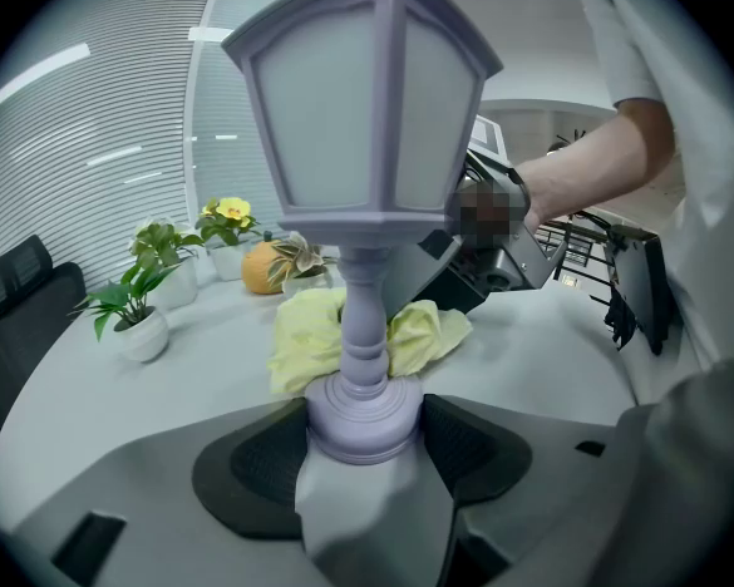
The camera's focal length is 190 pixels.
The image puts the lilac lantern-shaped lamp at (363,171) at a depth of 0.034 m.
The estimated distance from the lilac lantern-shaped lamp at (363,171) to the spot at (359,232) is 0.014 m.
As the crow flies, the spot at (324,312) to the spot at (368,417) is 0.066 m.
Relative to the camera, the spot at (324,312) sits at a depth of 0.118 m.
Between the spot at (483,260) and the spot at (300,468), the lens is nearest to the spot at (300,468).
In this photo, of the spot at (474,301) and the spot at (359,232), the one closer to the camera is the spot at (359,232).
